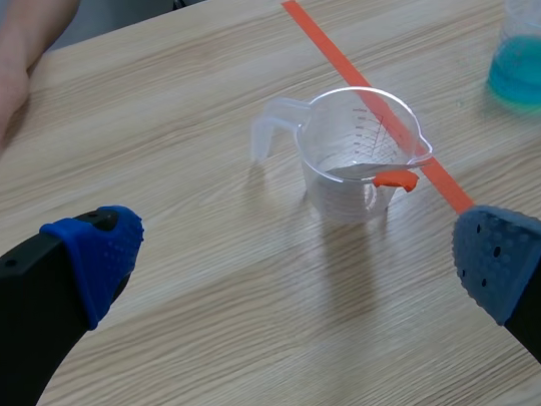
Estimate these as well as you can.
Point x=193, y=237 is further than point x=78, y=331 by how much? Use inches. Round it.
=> The depth of point x=193, y=237 exceeds that of point x=78, y=331 by 10 inches.
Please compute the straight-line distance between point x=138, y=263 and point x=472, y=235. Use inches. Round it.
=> A string stretched from point x=138, y=263 to point x=472, y=235 would measure 12 inches.
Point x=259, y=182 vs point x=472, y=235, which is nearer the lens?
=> Measured from the camera, the closer of point x=259, y=182 and point x=472, y=235 is point x=472, y=235.
